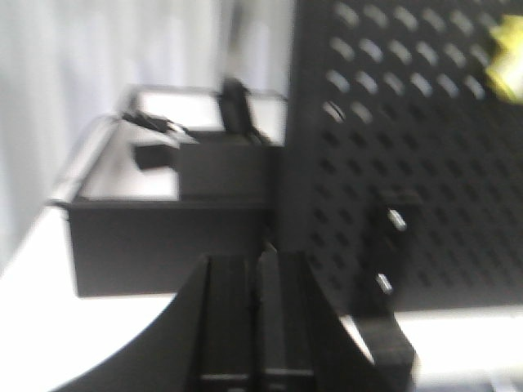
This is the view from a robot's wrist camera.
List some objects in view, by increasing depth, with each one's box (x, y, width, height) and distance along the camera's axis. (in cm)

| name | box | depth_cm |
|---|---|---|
| yellow object | [485, 16, 38, 89] | 21.2 |
| black perforated panel | [288, 0, 235, 310] | 22.1 |
| black box | [52, 87, 233, 209] | 26.5 |

